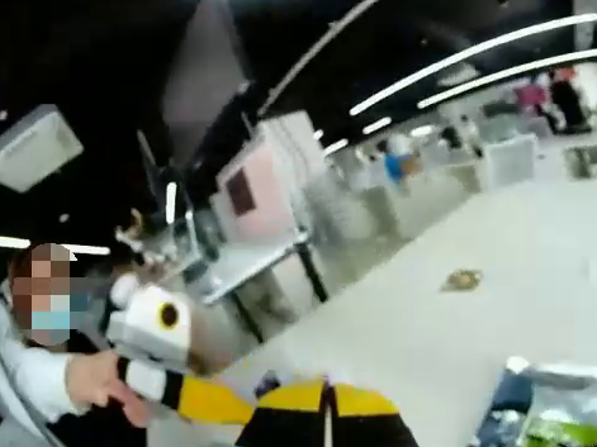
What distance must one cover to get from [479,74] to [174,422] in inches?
199.37

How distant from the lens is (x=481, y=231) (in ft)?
1.72

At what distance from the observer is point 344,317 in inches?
17.36

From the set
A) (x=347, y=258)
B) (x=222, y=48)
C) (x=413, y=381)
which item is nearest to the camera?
(x=413, y=381)

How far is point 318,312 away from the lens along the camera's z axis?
50.0cm

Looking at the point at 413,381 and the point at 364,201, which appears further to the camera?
the point at 364,201

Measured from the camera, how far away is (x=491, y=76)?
9.954ft

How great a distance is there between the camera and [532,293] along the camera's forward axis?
0.24 meters

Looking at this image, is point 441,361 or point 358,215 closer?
point 441,361

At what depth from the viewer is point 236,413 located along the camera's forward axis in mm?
123

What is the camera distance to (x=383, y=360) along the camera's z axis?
11.23 inches

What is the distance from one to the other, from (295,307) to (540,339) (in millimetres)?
1920

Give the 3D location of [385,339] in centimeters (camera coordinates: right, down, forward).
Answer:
(11.6, 15.6, 32.4)

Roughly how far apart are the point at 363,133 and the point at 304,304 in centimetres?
379.0

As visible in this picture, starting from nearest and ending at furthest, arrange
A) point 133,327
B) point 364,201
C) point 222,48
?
point 133,327, point 222,48, point 364,201

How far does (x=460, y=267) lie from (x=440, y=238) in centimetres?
19.5

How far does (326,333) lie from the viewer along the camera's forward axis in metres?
0.41

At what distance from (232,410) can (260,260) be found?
1.343 ft

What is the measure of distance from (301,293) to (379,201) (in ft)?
5.66

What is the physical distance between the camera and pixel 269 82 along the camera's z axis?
11.246 feet

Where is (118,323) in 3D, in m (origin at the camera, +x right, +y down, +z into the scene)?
(-0.167, 0.083, 0.192)

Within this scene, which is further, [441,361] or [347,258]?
[347,258]

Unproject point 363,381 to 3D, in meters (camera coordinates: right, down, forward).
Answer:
(0.072, 0.181, 0.264)
